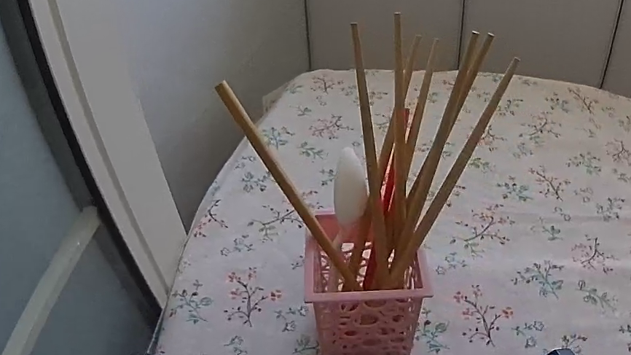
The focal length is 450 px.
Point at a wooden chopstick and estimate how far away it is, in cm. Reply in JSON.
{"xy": [226, 93], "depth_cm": 25.9}
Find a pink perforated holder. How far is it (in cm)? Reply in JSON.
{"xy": [368, 326], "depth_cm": 29.6}
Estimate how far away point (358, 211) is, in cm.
29.2
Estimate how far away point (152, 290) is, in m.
0.356
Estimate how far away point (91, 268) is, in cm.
28.0
